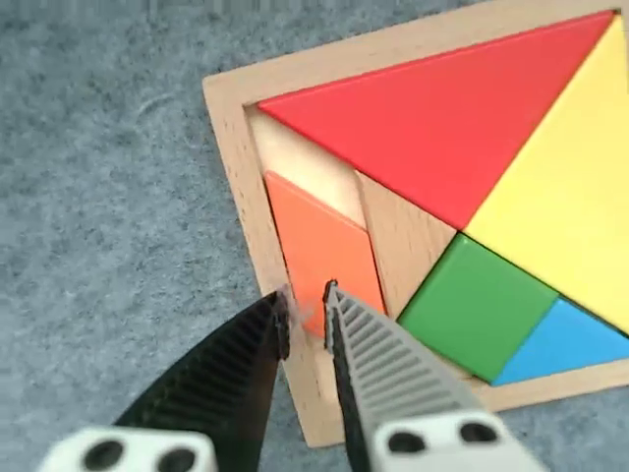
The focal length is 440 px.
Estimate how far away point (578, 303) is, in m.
0.132
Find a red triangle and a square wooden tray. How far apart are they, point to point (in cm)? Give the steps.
Red triangle: at (435, 127), depth ≈ 12.1 cm
Square wooden tray: at (232, 92), depth ≈ 12.0 cm
Gap in the image plane ≈ 5.6 cm
Depth gap = 12.1 - 12.0 = 0.1 cm
Distance = sqrt(gap in the image plane^2 + depth gap^2) = sqrt(5.6^2 + 0.1^2) = 5.6 cm
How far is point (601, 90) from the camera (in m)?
0.118
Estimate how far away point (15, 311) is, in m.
0.146
